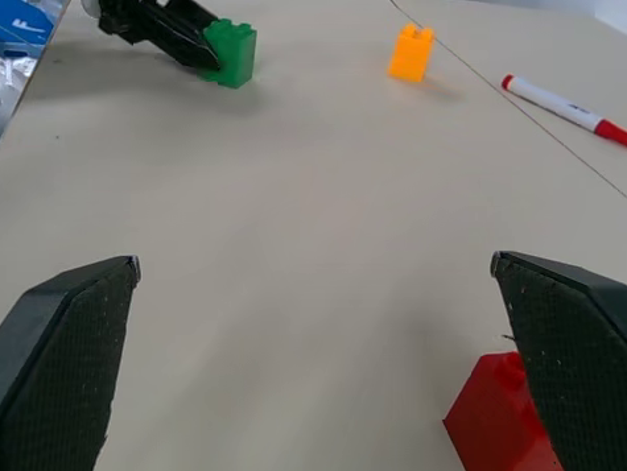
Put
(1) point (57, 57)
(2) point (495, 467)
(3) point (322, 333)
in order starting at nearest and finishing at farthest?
1. (2) point (495, 467)
2. (3) point (322, 333)
3. (1) point (57, 57)

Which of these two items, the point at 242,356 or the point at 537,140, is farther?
the point at 537,140

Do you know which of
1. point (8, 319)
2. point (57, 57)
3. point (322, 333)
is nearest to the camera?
point (8, 319)

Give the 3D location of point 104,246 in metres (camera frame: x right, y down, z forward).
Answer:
(-0.098, 0.005, 0.242)

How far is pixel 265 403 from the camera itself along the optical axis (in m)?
0.187

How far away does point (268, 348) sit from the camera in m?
0.206

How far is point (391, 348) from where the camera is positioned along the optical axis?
0.216m

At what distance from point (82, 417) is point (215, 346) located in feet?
0.433

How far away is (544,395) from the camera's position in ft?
0.285

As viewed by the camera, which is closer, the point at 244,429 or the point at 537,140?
the point at 244,429

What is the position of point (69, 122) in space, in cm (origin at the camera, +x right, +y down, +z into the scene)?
(-15.6, -7.3, 32.5)

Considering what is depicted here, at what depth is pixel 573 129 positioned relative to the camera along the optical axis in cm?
44.4

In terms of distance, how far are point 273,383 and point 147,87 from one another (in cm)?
27.2

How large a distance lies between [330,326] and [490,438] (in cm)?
7.7

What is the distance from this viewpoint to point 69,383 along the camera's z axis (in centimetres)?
6.9

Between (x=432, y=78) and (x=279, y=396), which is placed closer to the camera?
(x=279, y=396)

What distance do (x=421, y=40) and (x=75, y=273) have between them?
17.11 inches

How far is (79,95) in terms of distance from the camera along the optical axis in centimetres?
35.4

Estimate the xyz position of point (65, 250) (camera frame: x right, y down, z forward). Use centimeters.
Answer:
(-11.5, 0.7, 23.6)

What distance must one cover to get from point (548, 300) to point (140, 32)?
36.5 cm

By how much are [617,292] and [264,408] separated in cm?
13.7

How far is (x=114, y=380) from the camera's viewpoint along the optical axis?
3.45 inches

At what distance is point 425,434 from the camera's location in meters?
0.188
